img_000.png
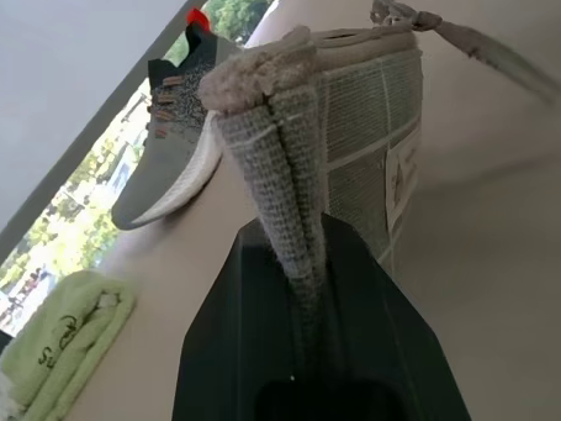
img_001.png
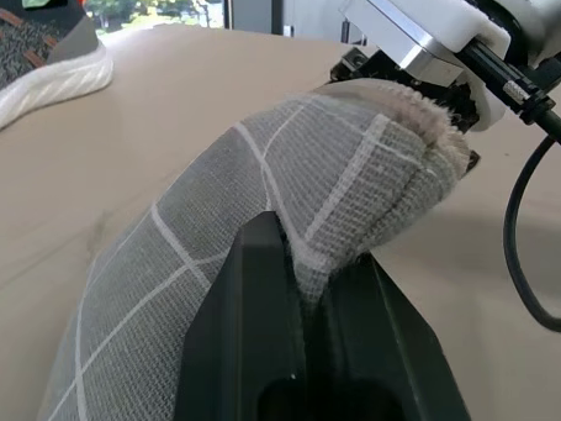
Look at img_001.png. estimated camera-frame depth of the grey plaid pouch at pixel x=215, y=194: 11.9 cm
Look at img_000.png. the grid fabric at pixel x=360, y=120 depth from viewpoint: 12.7 cm
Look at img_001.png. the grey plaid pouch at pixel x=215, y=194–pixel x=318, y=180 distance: 4.8 cm
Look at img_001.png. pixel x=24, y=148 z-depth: 35.4 cm
